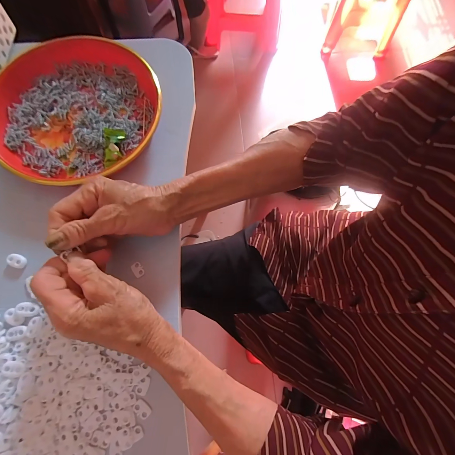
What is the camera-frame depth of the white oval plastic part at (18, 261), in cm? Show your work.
Edge pixels: (6, 261), (27, 261)
True size across the line of sight ~ 2.5 cm
Apparent size = 27 - 6 = 21 px
Focal length ~ 240 px
Distance from the camera = focal length * true size / apparent size = 240 * 2.5 / 21 = 28.6 cm
